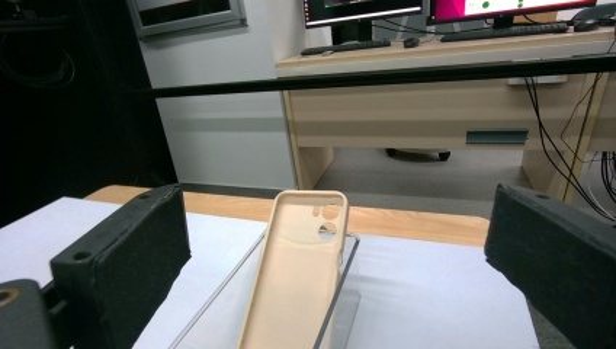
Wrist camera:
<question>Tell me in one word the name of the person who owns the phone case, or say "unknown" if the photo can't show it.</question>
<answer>Unknown</answer>
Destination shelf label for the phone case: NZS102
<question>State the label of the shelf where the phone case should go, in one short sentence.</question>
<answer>The phone case should go to the shelf labelled NZS102.</answer>
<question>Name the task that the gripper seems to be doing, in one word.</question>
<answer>Grasping</answer>
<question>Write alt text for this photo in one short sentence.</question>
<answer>A beige phone case leans in a clear stand on a white-topped table, with dark gripper jaws on either side.</answer>
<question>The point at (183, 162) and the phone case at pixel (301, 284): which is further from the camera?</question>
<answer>The farther one is the point at (183, 162).</answer>
